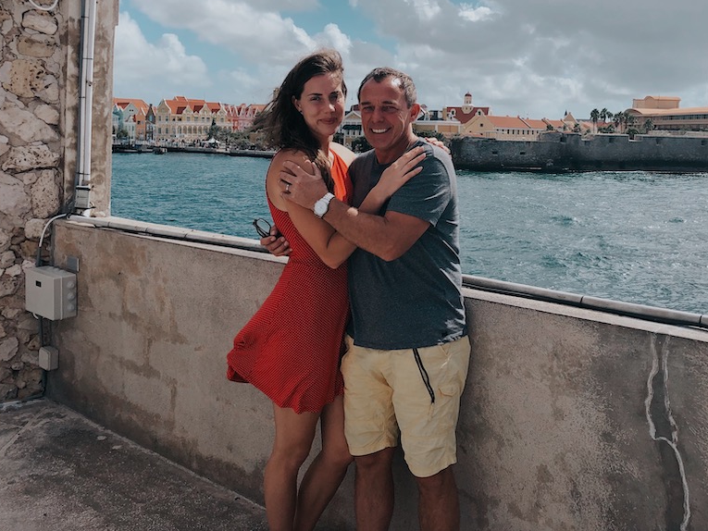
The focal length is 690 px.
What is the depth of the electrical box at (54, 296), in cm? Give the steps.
Edges: (51, 266), (51, 320)
Real size ≈ 23.7 cm
Size in pixels = 320 − 266 = 54 px
Depth = focal length × real size / size in pixels = 690 × 23.7 / 54 = 302.8 cm
